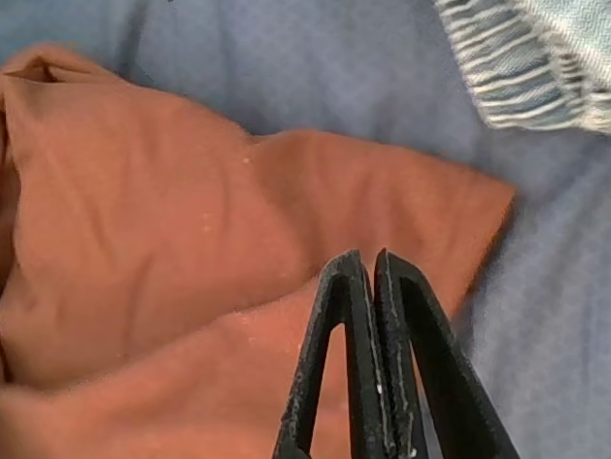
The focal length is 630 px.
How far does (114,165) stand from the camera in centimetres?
27.3

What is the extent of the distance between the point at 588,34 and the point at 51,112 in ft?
0.696

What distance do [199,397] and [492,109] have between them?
0.560ft

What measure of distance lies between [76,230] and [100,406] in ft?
0.267

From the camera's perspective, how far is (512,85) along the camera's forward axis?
240mm

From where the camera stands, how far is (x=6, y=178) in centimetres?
30.4

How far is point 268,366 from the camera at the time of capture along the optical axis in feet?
0.830

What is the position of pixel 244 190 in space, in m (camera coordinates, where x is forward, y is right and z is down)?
(0.258, -0.025, -0.016)

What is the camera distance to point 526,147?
0.253 metres

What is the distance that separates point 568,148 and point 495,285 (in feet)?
0.204

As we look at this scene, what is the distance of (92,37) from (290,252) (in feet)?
0.574

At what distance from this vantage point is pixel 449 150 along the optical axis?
0.263 meters

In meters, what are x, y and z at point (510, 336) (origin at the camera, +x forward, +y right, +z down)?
(0.262, 0.087, 0.046)

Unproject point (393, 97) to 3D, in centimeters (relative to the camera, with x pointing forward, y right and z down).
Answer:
(27.3, 3.8, -5.6)

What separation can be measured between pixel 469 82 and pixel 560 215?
2.53 inches

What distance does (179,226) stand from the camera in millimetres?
274

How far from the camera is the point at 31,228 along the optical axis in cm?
29.9

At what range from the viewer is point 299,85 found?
29.2cm

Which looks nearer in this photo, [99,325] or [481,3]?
[481,3]
